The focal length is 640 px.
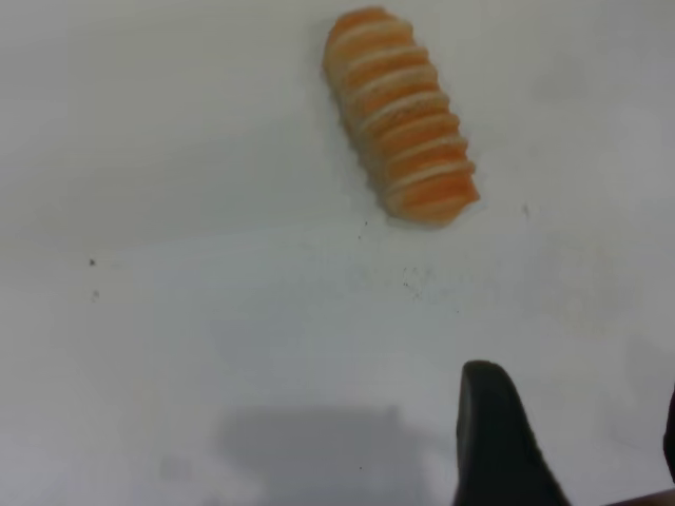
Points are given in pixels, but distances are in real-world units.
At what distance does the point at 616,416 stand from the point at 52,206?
14.37 inches

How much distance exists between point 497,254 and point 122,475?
0.843 ft

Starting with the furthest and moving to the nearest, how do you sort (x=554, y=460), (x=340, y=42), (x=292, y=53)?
1. (x=292, y=53)
2. (x=340, y=42)
3. (x=554, y=460)

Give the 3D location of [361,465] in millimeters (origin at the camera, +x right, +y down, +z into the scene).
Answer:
(10, 118, 372)

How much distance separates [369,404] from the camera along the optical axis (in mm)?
380

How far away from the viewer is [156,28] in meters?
0.438

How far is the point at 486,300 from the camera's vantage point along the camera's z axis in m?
0.399

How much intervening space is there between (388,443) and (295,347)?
0.078m

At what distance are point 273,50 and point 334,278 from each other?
0.538 ft

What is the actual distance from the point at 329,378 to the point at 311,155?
5.68 inches

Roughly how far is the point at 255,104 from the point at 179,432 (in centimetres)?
21.2

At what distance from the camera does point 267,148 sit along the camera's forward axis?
0.420 metres

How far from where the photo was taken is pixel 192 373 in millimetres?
381

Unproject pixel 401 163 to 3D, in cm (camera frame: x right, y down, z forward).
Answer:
(3.3, -5.7, 37.8)

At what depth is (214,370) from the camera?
0.382 m

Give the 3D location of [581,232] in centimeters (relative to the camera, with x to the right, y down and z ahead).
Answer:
(15.1, -1.8, 41.3)

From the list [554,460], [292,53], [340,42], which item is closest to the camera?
[554,460]

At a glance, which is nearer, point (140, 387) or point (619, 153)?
point (140, 387)

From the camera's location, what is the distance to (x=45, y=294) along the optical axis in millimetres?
390

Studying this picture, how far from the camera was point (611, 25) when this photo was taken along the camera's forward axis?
0.452 metres

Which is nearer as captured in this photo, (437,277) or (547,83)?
(437,277)

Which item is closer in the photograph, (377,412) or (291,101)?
(377,412)

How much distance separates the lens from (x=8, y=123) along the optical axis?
41.7 centimetres
